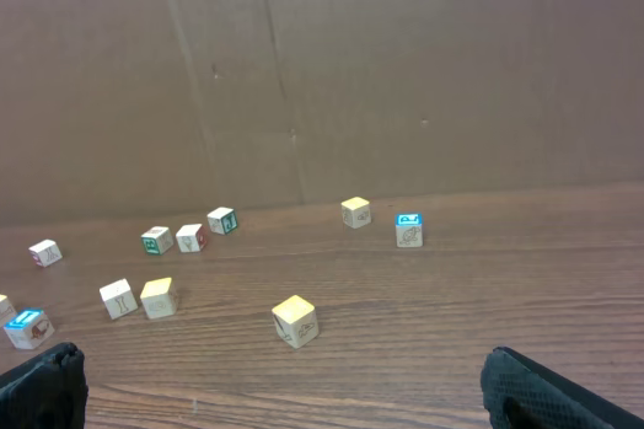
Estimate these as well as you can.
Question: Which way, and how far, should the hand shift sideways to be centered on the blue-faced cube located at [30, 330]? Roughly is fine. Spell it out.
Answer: Twenty-eight centimetres left

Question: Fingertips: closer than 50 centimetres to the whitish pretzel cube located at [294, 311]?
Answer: Yes

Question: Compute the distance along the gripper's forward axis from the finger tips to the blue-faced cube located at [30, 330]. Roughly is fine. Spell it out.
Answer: Twenty-six centimetres

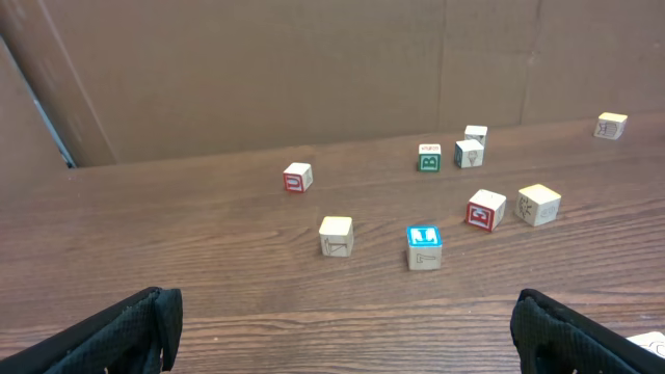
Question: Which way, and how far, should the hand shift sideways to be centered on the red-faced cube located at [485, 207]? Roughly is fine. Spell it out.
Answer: Sixteen centimetres right

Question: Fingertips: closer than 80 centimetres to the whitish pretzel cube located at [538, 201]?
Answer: Yes

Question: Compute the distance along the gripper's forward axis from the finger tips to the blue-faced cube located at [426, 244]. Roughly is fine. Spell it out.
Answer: Nineteen centimetres

